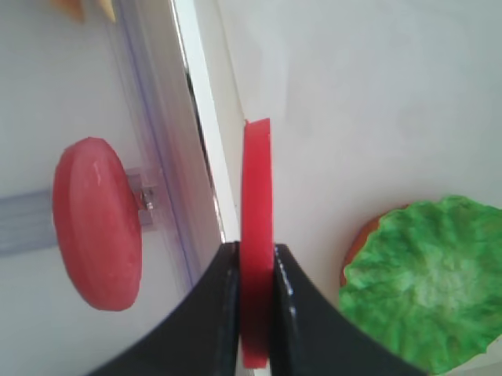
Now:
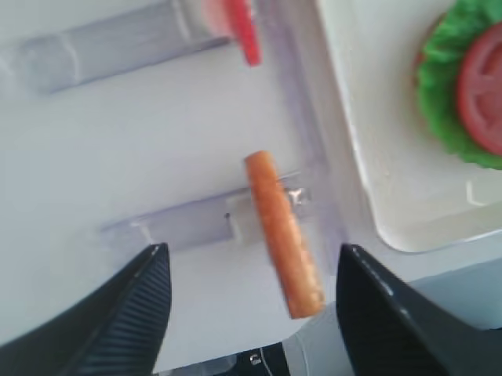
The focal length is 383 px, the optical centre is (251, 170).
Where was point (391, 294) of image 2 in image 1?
on the gripper
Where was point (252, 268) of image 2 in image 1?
out of view
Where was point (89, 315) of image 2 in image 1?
on the gripper
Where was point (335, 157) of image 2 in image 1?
hidden
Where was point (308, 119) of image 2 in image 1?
hidden
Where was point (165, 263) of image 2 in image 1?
on the gripper
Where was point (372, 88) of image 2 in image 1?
hidden
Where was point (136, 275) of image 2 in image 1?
on the gripper
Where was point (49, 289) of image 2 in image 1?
out of view
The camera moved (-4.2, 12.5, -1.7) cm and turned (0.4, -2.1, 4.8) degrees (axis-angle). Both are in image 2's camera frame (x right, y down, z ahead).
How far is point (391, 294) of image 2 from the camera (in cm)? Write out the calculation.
Same point in image 1: it moves with the camera, so can't triangulate
Depth ≈ 8.6 cm
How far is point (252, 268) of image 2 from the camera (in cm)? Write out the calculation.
Same point in image 1: out of view, so can't triangulate
Depth ≈ 28.3 cm
